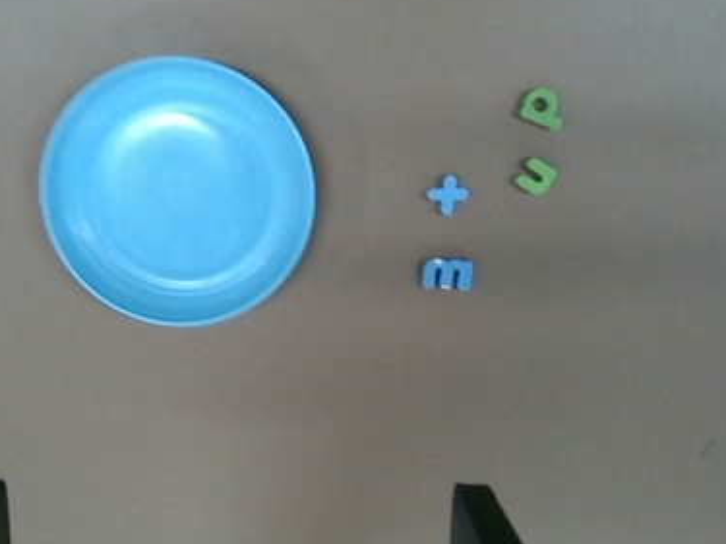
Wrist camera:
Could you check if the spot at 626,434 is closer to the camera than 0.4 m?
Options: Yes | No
No
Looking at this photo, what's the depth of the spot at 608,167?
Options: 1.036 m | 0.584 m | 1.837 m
0.584 m
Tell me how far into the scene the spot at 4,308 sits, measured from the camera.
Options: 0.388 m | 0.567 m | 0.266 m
0.567 m
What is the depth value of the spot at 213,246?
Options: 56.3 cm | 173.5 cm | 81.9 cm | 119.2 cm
56.3 cm
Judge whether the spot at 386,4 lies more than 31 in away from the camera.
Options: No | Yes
No
